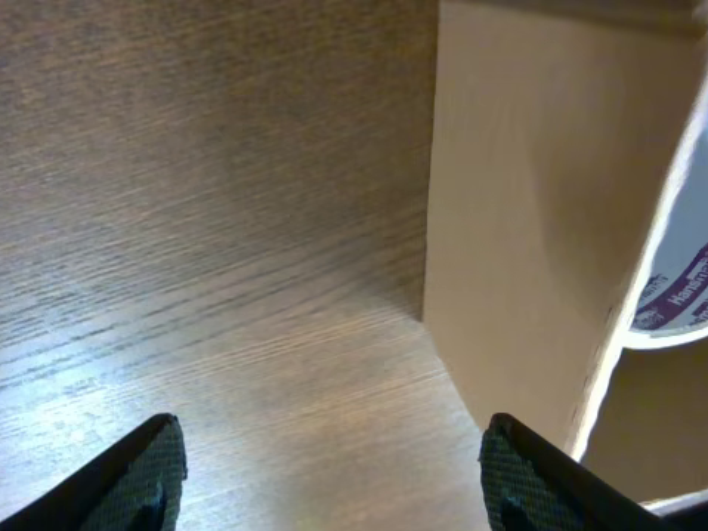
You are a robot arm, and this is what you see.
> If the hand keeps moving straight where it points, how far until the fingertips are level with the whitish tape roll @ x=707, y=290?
6.1 cm.
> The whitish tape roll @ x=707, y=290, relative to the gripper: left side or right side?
Right.
